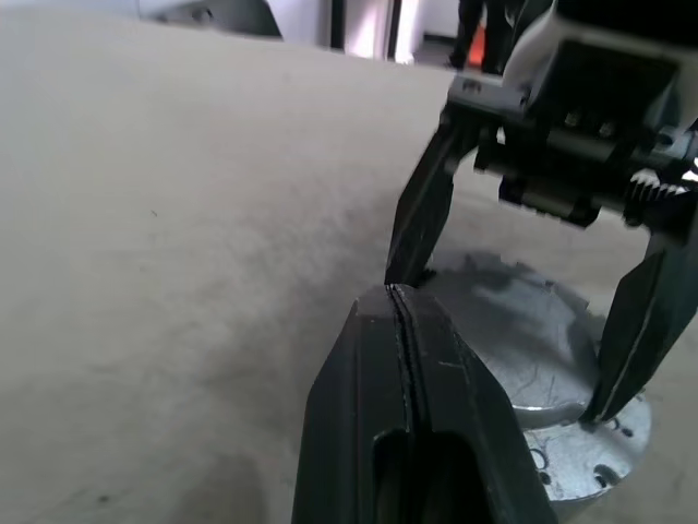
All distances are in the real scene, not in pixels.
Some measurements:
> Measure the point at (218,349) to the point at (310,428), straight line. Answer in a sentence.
Between the point at (218,349) and the point at (310,428), the distance is 10.6 centimetres.
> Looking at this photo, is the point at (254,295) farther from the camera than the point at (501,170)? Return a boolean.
true
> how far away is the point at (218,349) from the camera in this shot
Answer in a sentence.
The camera sees the point at (218,349) at a depth of 15.9 centimetres.
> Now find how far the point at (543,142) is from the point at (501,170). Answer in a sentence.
The vector from the point at (501,170) to the point at (543,142) has a length of 1.8 centimetres.
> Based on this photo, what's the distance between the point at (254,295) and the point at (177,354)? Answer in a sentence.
Measured point to point, the point at (254,295) and the point at (177,354) are 4.1 centimetres apart.
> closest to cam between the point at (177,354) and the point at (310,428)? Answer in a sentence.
When the point at (177,354) and the point at (310,428) are compared by distance to the camera, the closer is the point at (310,428).
